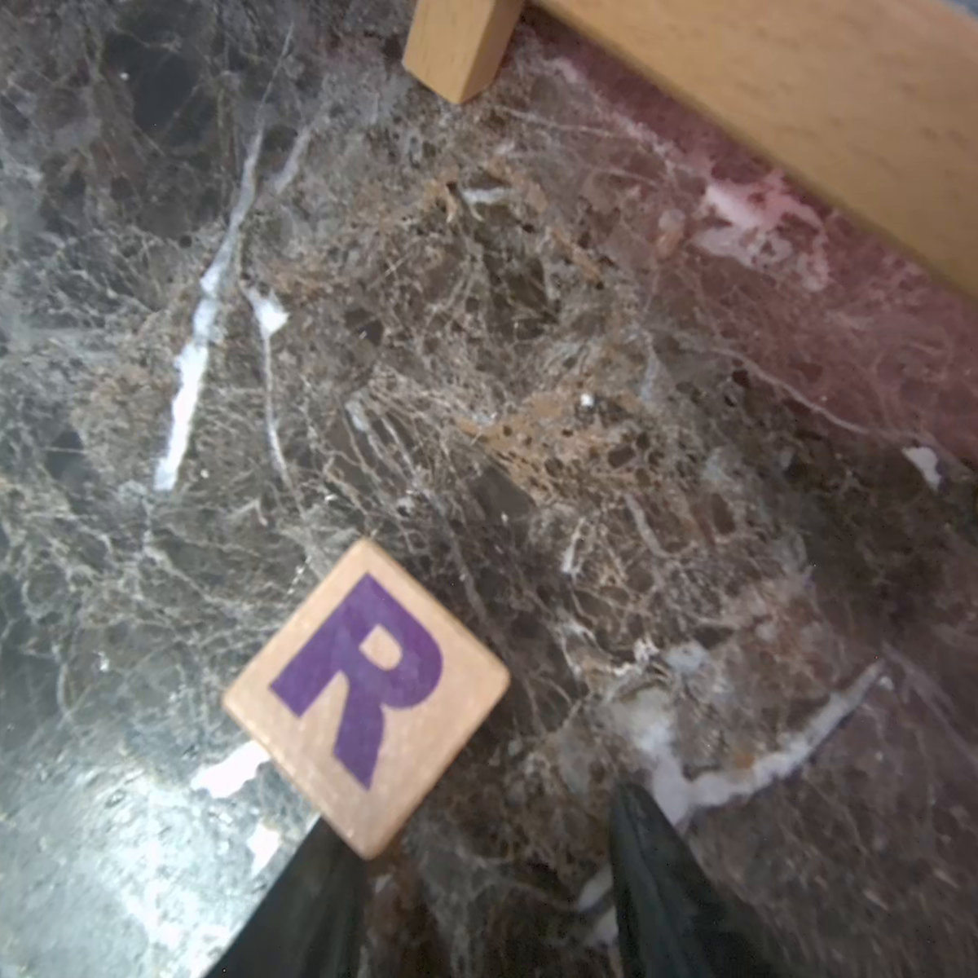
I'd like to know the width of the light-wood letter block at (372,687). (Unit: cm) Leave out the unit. 2.9
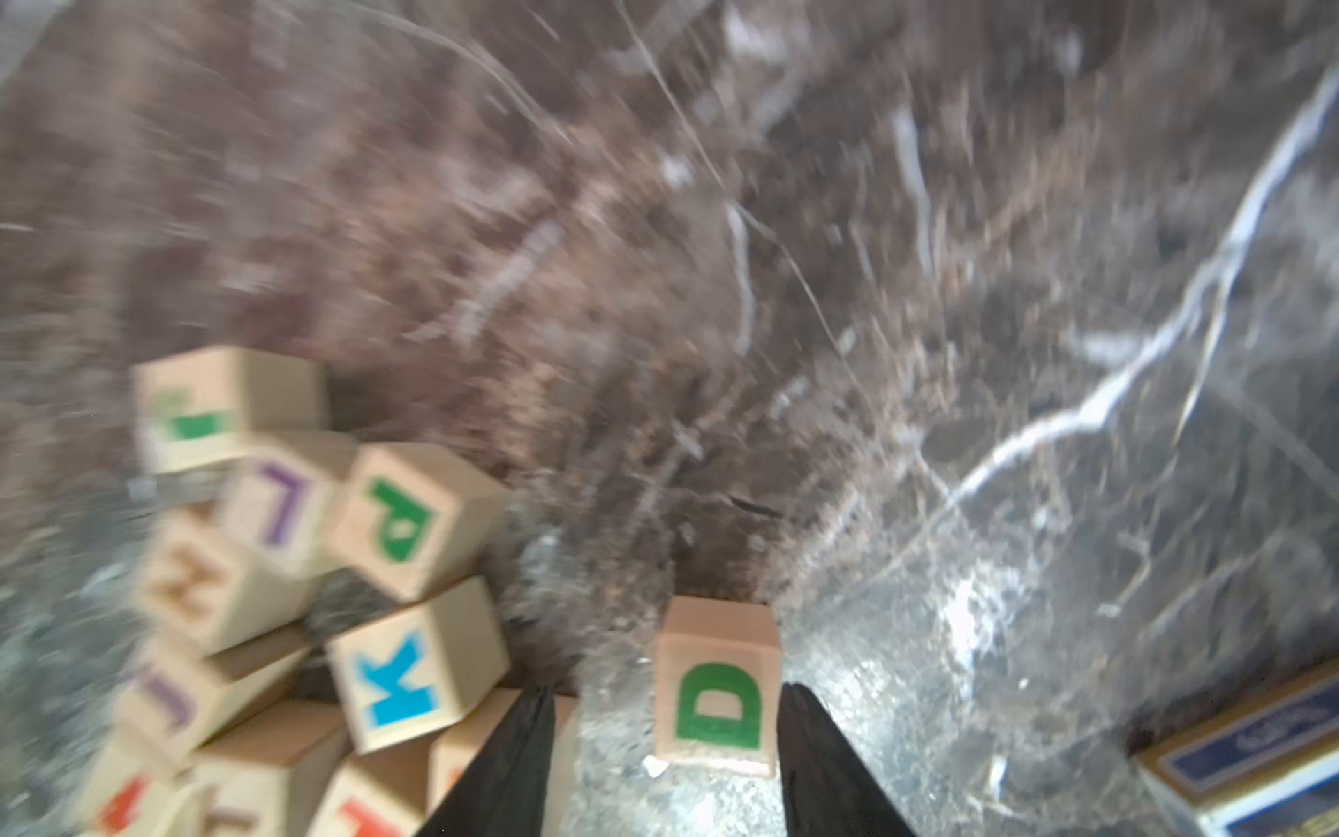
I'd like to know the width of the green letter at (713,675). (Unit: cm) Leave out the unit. 2.0
